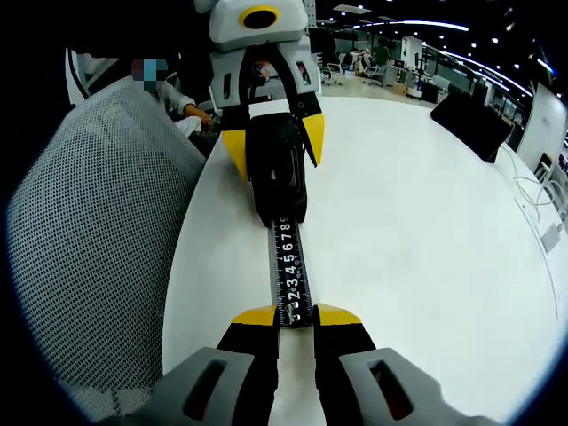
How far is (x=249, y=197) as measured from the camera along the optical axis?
20.3cm

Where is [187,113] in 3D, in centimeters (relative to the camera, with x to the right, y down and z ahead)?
(-51.9, -52.6, 73.5)

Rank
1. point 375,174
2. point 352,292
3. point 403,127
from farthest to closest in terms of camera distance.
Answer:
point 403,127 → point 375,174 → point 352,292

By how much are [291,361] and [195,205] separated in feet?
0.615

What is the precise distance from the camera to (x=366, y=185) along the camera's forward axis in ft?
0.671

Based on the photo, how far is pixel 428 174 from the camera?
0.707ft

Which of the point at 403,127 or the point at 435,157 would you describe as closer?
the point at 435,157

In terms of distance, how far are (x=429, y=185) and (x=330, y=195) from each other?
144mm

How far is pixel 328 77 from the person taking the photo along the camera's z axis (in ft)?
10.796

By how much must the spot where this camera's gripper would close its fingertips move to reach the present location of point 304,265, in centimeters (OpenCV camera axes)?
(0.6, -2.7, 1.1)

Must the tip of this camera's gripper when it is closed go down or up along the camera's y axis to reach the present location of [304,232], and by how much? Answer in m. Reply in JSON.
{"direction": "up", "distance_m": 0.049}

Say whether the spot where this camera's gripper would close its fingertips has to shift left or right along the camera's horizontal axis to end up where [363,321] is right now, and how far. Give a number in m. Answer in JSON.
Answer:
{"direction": "right", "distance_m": 0.049}

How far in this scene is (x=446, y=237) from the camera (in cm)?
15.1

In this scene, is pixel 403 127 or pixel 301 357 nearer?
pixel 301 357

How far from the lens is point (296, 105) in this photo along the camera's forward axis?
0.143 meters

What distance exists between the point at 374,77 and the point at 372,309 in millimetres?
5254

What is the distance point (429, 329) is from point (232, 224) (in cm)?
20.4

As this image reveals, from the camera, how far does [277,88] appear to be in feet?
2.769

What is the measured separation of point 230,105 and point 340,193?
0.141 m

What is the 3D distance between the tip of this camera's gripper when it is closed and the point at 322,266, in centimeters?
3.8

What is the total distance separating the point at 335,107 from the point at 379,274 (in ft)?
1.257

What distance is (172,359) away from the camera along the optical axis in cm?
9.7

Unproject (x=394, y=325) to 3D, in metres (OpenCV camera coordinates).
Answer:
(0.078, 0.081, 0.110)

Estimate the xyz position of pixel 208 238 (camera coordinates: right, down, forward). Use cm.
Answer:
(-8.1, 2.0, 17.2)

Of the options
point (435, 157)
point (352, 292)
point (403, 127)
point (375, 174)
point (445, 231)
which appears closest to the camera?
point (352, 292)

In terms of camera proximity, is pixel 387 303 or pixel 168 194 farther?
pixel 168 194

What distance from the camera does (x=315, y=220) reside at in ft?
0.581
